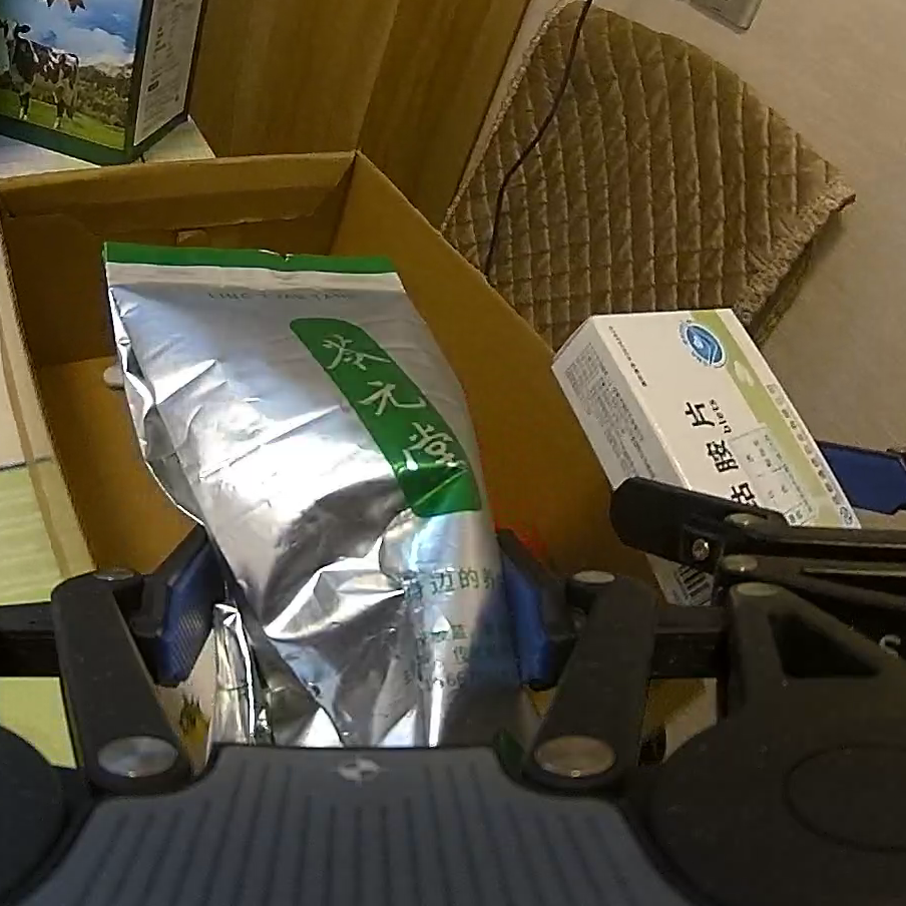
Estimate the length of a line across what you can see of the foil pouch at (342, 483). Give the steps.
Real size ≈ 5.4 cm
Edge pixels: (190, 515), (477, 455)
Apparent size = √((477 - 190)² + (515 - 455)²) = 293 px
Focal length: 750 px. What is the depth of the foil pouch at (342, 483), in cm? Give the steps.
Distance = focal length × real size / apparent size = 750 × 5.4 / 293 = 13.8 cm
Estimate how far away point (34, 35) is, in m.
0.523
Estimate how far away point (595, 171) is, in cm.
78.0
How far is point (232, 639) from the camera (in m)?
0.127
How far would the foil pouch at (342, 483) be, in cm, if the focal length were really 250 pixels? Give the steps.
Distance = focal length × real size / apparent size = 250 × 5.4 / 293 = 4.6 cm
